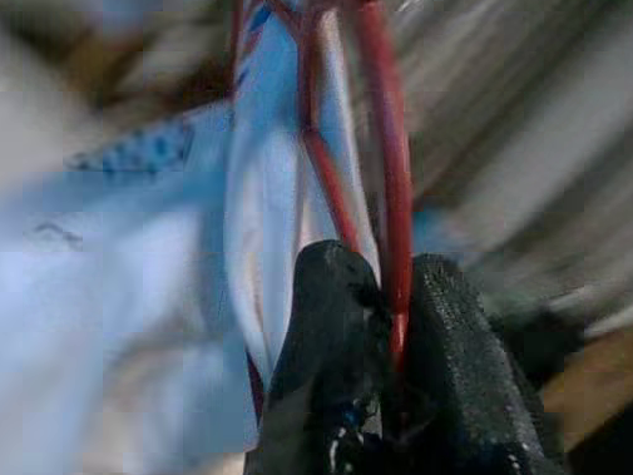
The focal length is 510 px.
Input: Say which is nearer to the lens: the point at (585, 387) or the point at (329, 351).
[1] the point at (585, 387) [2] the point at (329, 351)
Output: 2
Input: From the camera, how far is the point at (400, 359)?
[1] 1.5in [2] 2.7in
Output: 2
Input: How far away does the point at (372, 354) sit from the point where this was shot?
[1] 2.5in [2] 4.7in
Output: 1
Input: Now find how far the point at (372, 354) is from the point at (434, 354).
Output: 0.3in.
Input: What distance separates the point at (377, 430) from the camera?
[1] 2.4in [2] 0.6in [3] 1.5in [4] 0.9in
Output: 1
